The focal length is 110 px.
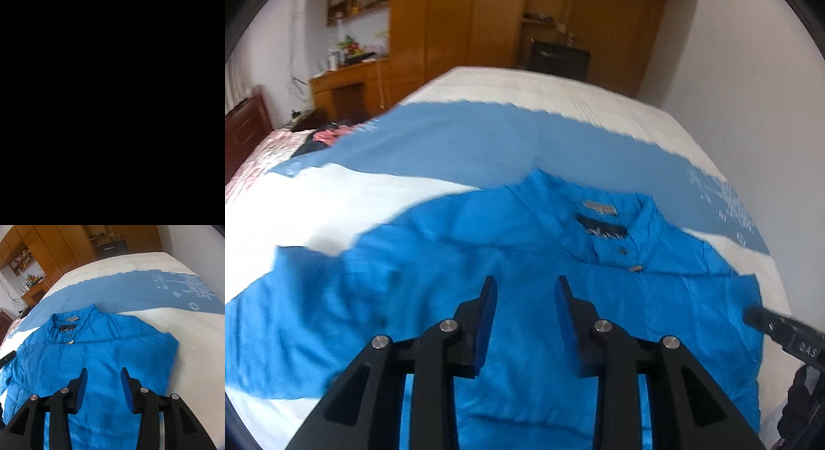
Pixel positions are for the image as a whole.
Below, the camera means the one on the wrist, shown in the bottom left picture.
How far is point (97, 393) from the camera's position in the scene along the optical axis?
0.16 meters

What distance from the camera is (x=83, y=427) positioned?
0.405 ft

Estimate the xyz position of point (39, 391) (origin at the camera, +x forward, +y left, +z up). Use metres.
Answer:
(0.176, 0.162, -0.121)

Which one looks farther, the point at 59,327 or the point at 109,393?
the point at 59,327

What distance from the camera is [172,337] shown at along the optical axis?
15.7 centimetres

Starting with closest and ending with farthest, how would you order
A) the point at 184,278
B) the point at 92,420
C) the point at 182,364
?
1. the point at 92,420
2. the point at 182,364
3. the point at 184,278

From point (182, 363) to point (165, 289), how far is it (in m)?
0.24

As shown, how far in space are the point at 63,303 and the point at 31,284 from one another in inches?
107.30

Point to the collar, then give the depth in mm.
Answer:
(68,327), 286 mm

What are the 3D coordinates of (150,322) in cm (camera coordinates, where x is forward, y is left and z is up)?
(22.9, -8.6, 3.4)

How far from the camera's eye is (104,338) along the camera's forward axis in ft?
0.72

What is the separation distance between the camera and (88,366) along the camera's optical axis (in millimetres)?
184

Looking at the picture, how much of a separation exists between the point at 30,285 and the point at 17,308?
0.69 m

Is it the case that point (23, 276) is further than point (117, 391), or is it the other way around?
point (23, 276)

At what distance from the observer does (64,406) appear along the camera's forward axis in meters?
0.06

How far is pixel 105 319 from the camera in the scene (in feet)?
0.81

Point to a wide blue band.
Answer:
(129, 294)

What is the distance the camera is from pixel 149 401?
6.1 centimetres

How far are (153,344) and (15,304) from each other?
9.964 ft
